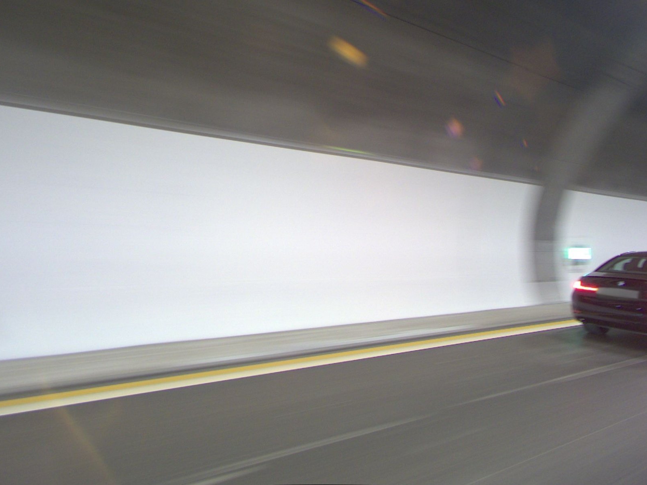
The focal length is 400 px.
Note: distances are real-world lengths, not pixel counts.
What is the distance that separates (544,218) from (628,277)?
257 inches

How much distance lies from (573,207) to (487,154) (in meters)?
4.23

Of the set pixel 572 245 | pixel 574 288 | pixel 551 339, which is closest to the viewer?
pixel 574 288

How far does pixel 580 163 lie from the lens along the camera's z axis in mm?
10742

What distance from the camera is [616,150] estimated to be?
11.1 meters

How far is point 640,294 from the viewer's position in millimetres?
4832

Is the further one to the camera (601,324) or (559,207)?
(559,207)

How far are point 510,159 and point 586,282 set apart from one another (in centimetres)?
492

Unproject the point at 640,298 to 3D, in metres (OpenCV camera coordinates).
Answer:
(3.87, 0.66, 4.84)

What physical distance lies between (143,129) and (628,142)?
40.8ft

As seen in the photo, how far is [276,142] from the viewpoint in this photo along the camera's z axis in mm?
6660

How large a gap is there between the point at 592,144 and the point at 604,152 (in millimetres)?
644

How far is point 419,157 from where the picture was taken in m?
8.15

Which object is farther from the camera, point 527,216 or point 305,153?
point 527,216

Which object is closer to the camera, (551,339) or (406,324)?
(551,339)

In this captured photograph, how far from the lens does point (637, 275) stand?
5.17 meters

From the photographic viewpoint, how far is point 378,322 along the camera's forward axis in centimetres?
754

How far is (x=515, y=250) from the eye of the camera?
1030cm

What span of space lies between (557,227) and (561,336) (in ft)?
21.3

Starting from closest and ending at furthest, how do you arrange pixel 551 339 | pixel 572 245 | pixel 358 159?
pixel 551 339 < pixel 358 159 < pixel 572 245

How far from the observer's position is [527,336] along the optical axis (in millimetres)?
6517

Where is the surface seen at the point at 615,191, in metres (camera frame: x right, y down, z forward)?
(8.96, -1.51, 12.18)

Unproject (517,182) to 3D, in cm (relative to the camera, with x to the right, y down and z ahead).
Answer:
(482, -144, 985)
